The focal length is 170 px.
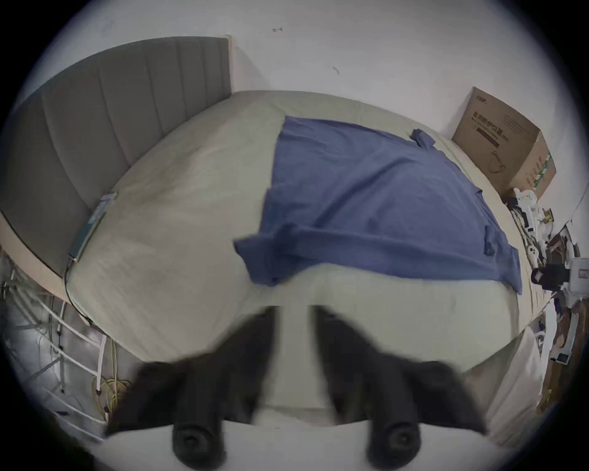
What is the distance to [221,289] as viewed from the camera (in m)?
0.16

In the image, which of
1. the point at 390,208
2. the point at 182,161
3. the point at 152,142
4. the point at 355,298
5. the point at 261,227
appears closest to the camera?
the point at 355,298

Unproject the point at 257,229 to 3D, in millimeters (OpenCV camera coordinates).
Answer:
(-44, -8, 201)

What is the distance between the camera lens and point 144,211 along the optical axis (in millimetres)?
205

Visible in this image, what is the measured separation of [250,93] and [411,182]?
2.801ft

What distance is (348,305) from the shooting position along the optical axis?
0.526ft

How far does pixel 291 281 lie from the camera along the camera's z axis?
0.557 feet

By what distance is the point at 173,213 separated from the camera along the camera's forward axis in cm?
20.8

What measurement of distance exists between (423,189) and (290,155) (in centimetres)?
27.3

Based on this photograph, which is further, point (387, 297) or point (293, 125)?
point (293, 125)

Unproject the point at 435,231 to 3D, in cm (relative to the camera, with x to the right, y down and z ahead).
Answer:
(23.0, -0.9, 22.5)

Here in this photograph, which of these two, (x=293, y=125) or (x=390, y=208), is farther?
(x=293, y=125)

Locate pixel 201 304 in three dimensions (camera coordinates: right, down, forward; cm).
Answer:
(-9.2, 6.7, 14.7)

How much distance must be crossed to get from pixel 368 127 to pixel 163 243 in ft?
1.94

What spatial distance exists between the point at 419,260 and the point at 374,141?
0.33 m

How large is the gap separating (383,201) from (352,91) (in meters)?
0.95

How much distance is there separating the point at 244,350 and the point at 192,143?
43.2 cm

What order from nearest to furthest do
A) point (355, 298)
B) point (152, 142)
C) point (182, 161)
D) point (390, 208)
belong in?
point (355, 298) < point (390, 208) < point (182, 161) < point (152, 142)

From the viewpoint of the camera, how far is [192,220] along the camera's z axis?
203 millimetres

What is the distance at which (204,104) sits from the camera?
534 millimetres

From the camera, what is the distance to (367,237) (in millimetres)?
187

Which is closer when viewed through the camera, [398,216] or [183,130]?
[398,216]

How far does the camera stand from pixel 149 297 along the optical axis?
141mm
